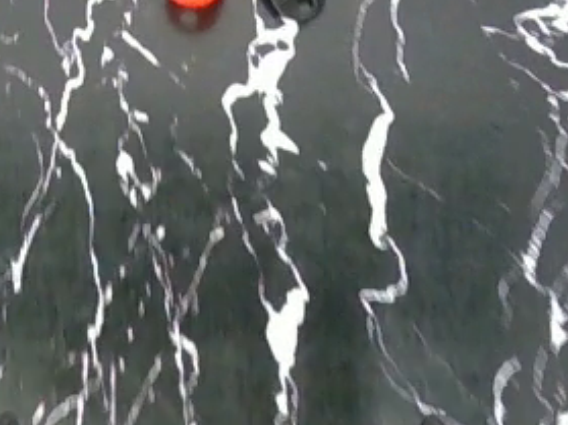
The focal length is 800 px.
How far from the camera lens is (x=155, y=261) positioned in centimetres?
29.2

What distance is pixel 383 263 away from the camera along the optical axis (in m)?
0.30

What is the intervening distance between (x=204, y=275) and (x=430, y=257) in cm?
8.4

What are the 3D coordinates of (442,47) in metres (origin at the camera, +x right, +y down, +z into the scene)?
(0.059, -0.061, 0.318)

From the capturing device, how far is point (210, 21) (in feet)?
1.02

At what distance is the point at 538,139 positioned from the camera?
31.5 centimetres

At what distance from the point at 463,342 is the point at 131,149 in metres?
0.14

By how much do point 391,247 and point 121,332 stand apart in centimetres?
10.5

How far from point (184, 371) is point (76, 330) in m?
0.04

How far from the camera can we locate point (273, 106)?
0.31m

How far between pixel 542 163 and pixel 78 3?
185 mm

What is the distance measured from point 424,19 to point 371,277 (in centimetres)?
10.1

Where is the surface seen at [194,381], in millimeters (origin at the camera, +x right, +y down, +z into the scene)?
(-33, 62, 285)

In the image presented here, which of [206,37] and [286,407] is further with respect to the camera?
[206,37]

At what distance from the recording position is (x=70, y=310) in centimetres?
28.6

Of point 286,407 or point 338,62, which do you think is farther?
point 338,62

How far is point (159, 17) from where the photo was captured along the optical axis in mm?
310

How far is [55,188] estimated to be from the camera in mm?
294

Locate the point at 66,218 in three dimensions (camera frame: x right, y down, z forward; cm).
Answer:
(-8.0, 0.2, 29.2)

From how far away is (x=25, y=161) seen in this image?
0.29 meters
